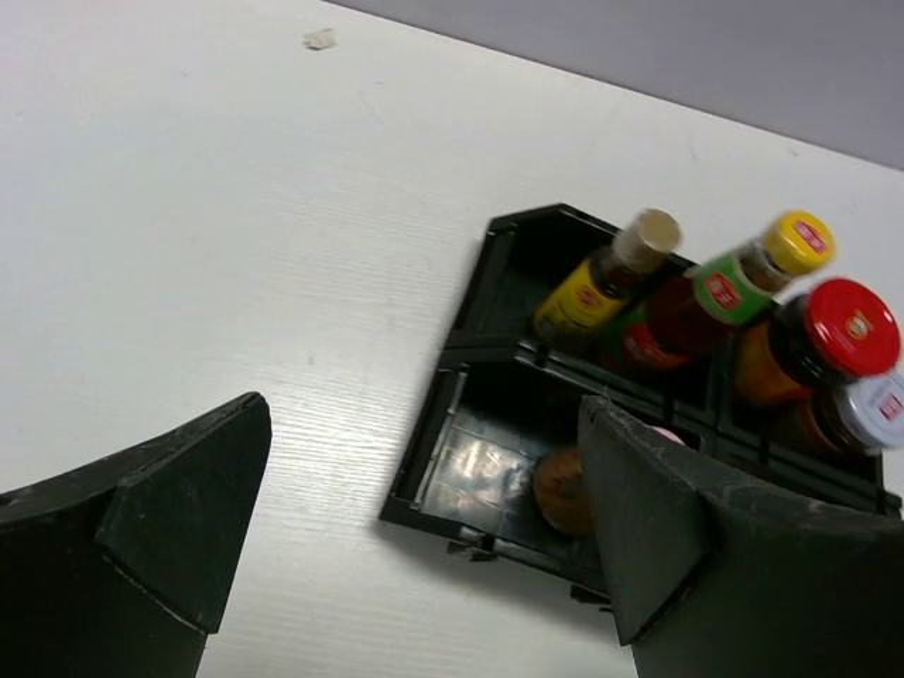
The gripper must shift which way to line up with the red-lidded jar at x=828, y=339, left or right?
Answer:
right
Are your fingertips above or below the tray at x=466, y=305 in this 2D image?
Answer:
below
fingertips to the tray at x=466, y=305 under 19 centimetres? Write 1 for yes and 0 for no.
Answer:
0
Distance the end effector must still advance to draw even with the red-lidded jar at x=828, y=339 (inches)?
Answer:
5.0
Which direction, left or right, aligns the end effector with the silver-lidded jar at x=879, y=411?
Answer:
right
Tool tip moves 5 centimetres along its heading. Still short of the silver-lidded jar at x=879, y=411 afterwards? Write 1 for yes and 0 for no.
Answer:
1
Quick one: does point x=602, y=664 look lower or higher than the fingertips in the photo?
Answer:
lower
